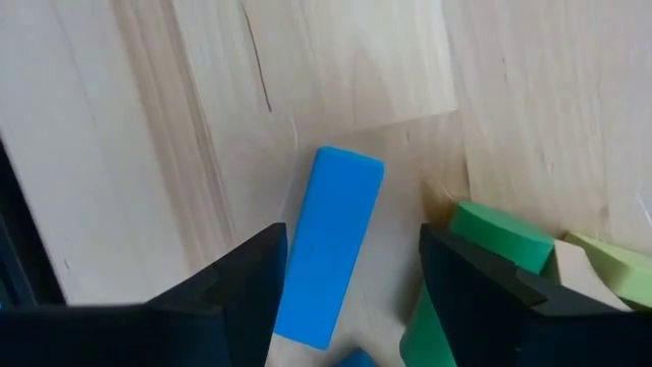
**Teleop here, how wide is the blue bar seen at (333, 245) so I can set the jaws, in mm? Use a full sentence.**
The span of the blue bar seen at (333, 245) from edge to edge is 24 millimetres.

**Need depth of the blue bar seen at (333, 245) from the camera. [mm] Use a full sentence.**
Looking through the camera, the blue bar seen at (333, 245) is about 119 millimetres away.

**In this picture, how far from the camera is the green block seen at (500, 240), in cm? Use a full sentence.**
The green block seen at (500, 240) has a depth from the camera of 10.2 centimetres.

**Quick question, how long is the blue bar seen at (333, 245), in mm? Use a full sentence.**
Taking its longest dimension, the blue bar seen at (333, 245) measures about 76 millimetres.

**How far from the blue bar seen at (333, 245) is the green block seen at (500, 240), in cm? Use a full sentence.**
Going straight from the green block seen at (500, 240) to the blue bar seen at (333, 245) covers 5.4 centimetres.

